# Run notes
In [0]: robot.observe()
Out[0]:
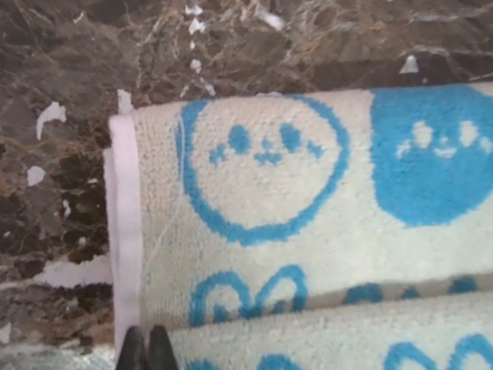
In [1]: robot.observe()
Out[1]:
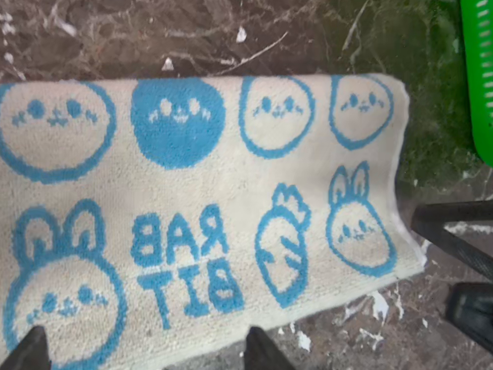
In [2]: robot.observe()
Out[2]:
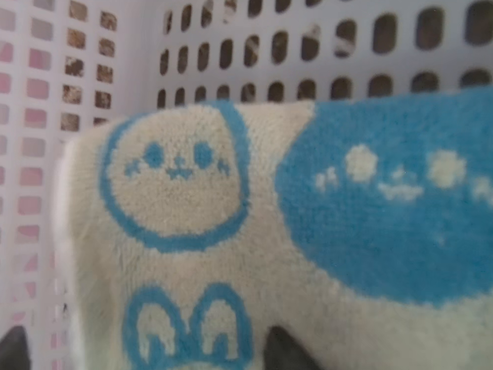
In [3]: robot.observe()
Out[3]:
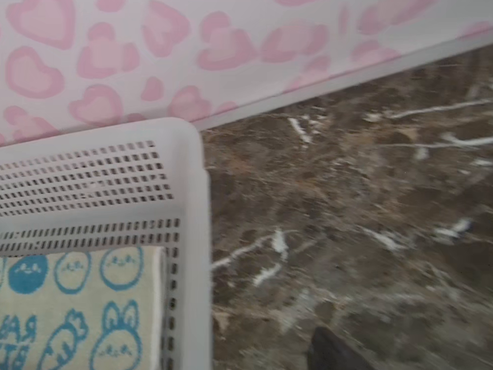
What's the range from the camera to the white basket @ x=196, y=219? 24.9 centimetres.
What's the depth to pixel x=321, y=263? Its depth is about 33.4 centimetres.
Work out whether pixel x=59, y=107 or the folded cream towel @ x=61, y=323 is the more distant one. Pixel x=59, y=107, by depth.
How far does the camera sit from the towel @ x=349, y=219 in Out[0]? 11.8 centimetres or so.
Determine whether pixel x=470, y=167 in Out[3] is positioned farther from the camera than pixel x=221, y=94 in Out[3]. no
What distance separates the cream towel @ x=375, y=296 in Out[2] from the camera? The cream towel @ x=375, y=296 in Out[2] sits about 9.1 centimetres away.
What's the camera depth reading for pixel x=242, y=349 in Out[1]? That's 20.8 centimetres.
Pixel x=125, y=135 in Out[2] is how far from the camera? That's 10.4 centimetres.
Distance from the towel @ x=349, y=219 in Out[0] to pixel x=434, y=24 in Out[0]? My estimate is 7.7 centimetres.
